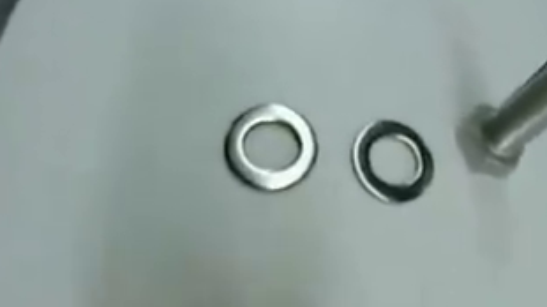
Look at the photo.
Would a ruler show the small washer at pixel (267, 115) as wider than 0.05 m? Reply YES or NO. NO
